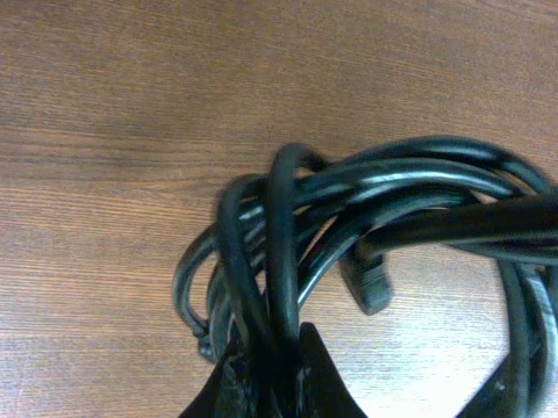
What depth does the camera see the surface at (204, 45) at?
roughly 10.1 inches
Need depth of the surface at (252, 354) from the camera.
roughly 3.1 inches
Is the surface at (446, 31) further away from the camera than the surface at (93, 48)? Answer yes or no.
yes
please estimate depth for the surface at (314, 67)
roughly 10.8 inches
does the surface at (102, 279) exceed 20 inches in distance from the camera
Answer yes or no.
no
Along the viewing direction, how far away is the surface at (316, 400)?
roughly 2.4 inches
